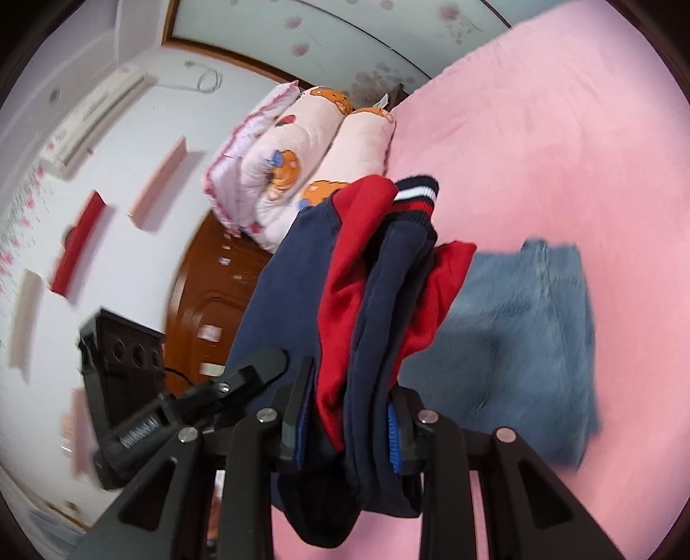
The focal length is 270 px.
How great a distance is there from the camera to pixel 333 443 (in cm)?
9.7

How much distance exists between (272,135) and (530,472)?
2.988 feet

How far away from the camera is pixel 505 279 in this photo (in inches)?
11.14

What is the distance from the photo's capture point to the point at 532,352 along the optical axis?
0.221 metres

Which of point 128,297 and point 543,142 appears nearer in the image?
point 543,142

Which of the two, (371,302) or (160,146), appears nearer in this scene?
(371,302)

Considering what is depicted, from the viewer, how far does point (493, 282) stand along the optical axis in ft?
0.978

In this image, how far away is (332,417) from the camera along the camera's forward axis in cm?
10.0

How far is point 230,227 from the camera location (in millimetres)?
976

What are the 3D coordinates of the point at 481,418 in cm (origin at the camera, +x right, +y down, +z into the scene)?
(14.6, 13.2, 23.6)

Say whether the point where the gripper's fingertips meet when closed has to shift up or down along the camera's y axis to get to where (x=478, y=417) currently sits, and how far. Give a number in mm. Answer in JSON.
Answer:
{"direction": "down", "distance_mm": 96}

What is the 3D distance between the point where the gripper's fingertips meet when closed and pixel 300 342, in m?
0.028

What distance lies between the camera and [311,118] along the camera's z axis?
2.470 feet

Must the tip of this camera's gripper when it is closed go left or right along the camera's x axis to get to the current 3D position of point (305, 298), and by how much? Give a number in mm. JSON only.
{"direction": "left", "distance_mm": 22}

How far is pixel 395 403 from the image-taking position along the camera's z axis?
0.312ft

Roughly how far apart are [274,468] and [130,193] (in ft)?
4.690

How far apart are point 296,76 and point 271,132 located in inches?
50.55

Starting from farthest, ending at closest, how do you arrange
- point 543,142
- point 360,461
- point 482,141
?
point 482,141, point 543,142, point 360,461

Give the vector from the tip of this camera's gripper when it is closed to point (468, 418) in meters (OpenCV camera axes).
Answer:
(0.135, 0.099, 0.119)

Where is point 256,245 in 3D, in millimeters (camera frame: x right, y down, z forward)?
(-391, -222, 1100)

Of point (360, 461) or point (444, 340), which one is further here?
point (444, 340)

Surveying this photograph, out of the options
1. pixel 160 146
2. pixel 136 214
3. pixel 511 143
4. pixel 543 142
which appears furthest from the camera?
pixel 160 146

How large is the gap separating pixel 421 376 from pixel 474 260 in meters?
0.175

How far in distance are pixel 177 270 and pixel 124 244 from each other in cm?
31.7

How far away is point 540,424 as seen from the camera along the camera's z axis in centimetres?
17.7

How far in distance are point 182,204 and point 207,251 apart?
0.323 m

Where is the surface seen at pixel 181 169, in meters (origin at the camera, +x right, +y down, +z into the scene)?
(-0.838, -0.644, 1.044)
